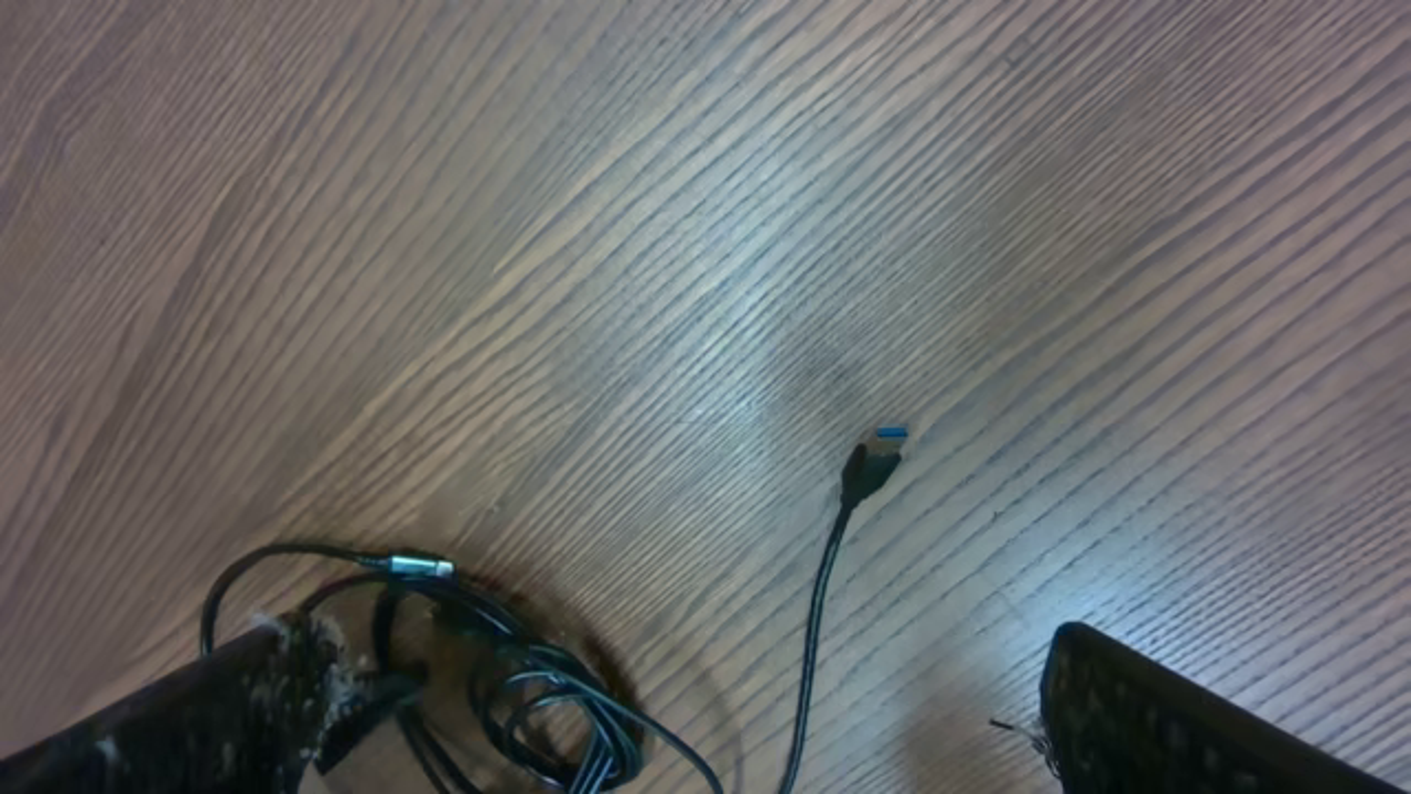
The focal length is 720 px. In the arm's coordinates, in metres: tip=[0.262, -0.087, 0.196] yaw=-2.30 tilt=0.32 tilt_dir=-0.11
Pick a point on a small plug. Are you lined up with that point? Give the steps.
Small plug: at (874, 459)
Spot straight below the gripper: (797, 396)
Gap right in the image ≈ 0.031 m
Gap up in the image ≈ -0.022 m
Image right, in the arm's axes = (cos(yaw), sin(yaw)) = (cos(-2.30), sin(-2.30)) = (-0.666, -0.746)
Image up, in the arm's axes = (-sin(yaw), cos(yaw)) = (0.746, -0.666)
Move = gap right · image right + gap up · image up = 0.031 · (-0.666, -0.746) + (-0.022) · (0.746, -0.666) = (-0.037, -0.008) m
Goal = tip + move = (0.262, -0.087) + (-0.037, -0.008) = (0.225, -0.095) m
Length of the move = √((-0.037)² + (-0.008)²) = 0.038 m
Lined up (within 0.02 m)? 0.038 ≥ 0.02, so no
